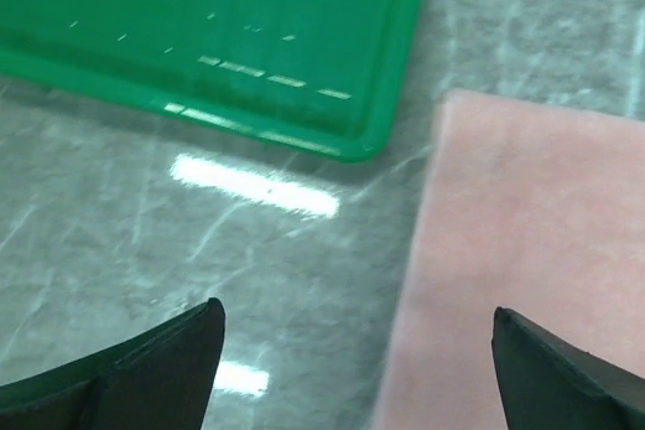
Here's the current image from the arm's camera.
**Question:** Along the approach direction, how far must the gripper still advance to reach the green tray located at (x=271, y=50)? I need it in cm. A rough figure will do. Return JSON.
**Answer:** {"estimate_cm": 20}

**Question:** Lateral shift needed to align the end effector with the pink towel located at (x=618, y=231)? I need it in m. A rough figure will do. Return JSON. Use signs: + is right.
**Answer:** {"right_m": 0.16}

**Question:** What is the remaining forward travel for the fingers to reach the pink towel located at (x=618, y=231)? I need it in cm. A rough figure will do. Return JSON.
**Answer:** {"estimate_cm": 13}

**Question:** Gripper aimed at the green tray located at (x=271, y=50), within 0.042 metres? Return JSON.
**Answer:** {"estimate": false}

